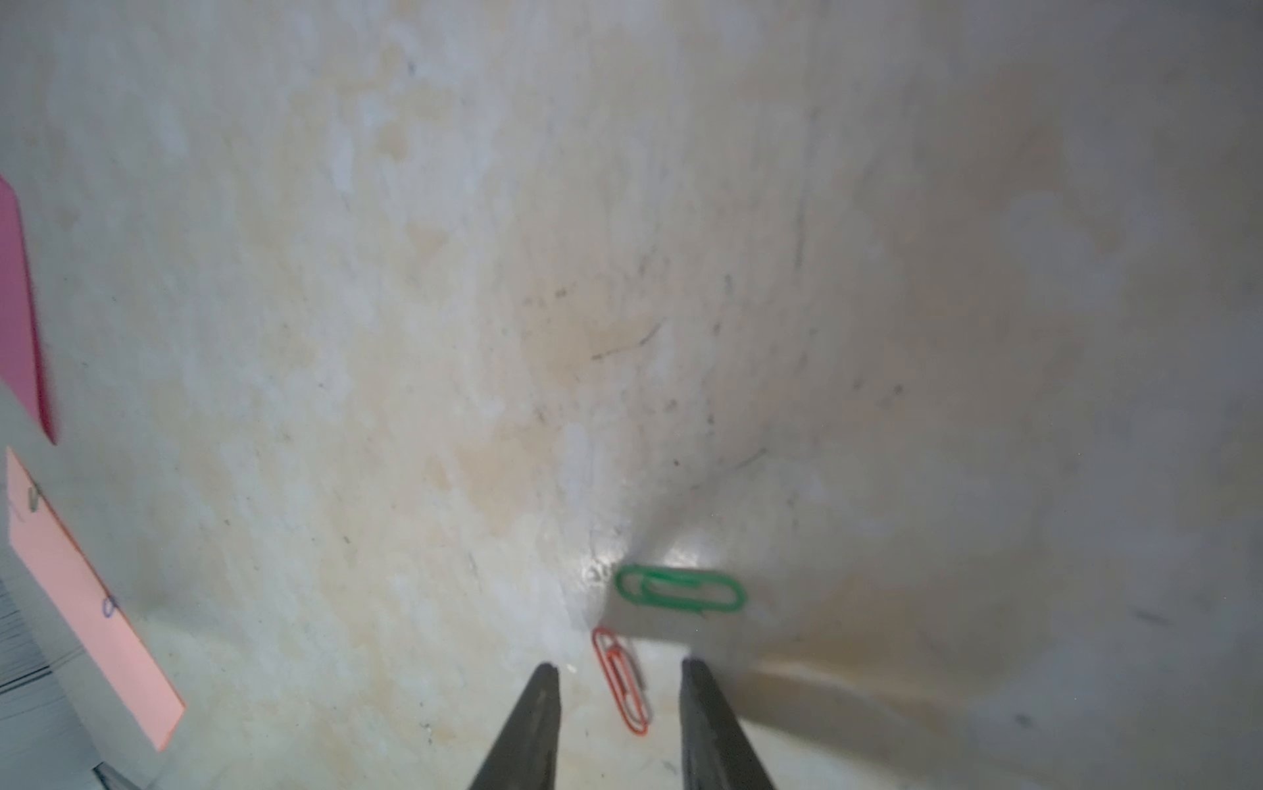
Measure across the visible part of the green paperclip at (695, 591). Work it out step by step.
True size ≈ 2.8 cm
Edges: (613, 584), (747, 596)
Size in pixels = sqrt((747 - 613)^2 + (596 - 584)^2) = 135 px
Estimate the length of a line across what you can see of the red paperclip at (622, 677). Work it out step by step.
True size ≈ 2.8 cm
Edges: (602, 626), (645, 734)
Size in pixels = sqrt((645 - 602)^2 + (734 - 626)^2) = 116 px
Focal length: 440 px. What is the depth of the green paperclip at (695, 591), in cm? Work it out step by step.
Depth = focal length * true size / size in pixels = 440 * 2.8 / 135 = 9.1 cm
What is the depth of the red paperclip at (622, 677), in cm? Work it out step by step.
Depth = focal length * true size / size in pixels = 440 * 2.8 / 116 = 10.6 cm
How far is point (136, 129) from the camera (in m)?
0.12
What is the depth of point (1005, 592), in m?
0.06
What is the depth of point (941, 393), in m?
0.06
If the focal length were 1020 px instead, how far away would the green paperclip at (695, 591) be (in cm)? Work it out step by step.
Depth = focal length * true size / size in pixels = 1020 * 2.8 / 135 = 21.2 cm
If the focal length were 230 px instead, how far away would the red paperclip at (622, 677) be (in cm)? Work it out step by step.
Depth = focal length * true size / size in pixels = 230 * 2.8 / 116 = 5.6 cm
